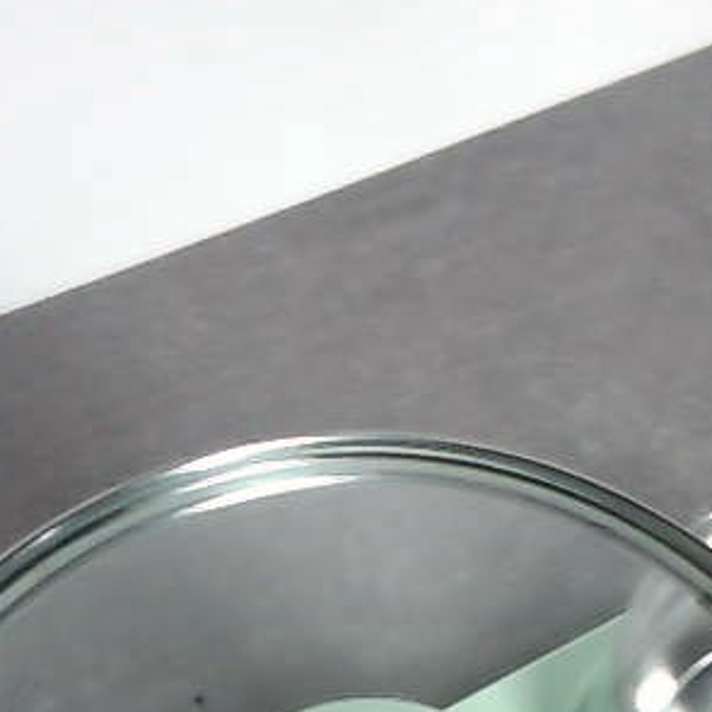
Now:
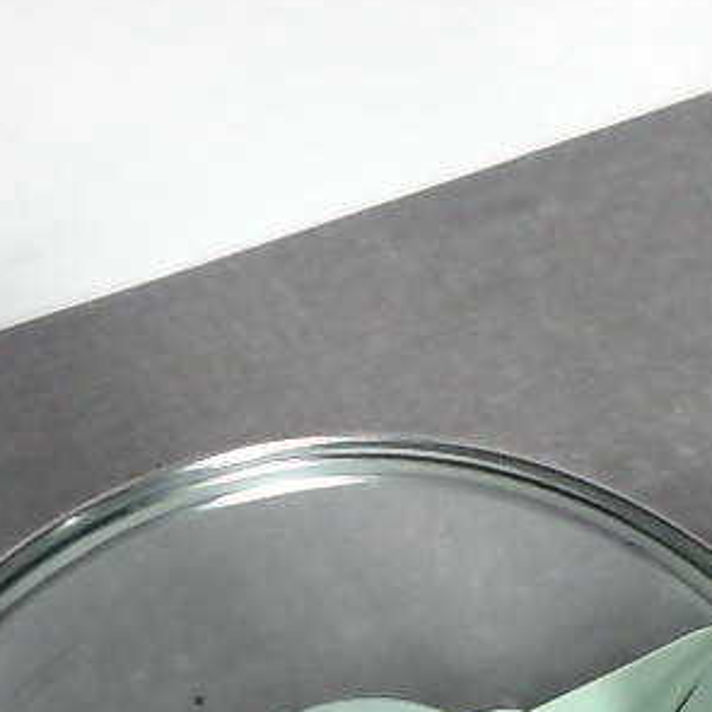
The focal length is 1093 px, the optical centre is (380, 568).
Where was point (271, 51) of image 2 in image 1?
[147, 63]
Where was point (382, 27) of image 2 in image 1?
[261, 35]
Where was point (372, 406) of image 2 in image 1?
[274, 417]
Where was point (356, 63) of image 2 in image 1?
[237, 72]
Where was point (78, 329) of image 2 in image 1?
out of view
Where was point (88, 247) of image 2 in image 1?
out of view
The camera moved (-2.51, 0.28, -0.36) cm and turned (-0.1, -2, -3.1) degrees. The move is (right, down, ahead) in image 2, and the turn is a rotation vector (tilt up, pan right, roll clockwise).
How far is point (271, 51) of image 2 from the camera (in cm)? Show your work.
Same point in image 1: (147, 63)
Lens distortion: small
Corrected for the turn = (147, 63) rotated by (0.1, 2, 3.1) degrees = (214, 53)
Disparity in x = 214 - 271 = -57 px
Pixels from centre = 214 - 380 = -166 px
Depth = (focal length * move right - pixels from centre * move ahead) / disparity = (1093 * (-2.51) - (-166) * (-0.36)) / (-57) = (-2743.43 - 59.76) / (-57) = -2803.19 / (-57) = 49.2 cm
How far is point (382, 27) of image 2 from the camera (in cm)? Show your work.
Same point in image 1: (261, 35)
Lens distortion: small
Corrected for the turn = (261, 35) rotated by (0.1, 2, 3.1) degrees = (328, 29)
Disparity in x = 328 - 382 = -54 px
Pixels from centre = 328 - 380 = -52 px
Depth = (focal length * move right - pixels from centre * move ahead) / disparity = (1093 * (-2.51) - (-52) * (-0.36)) / (-54) = (-2743.43 - 18.72) / (-54) = -2762.15 / (-54) = 51.2 cm
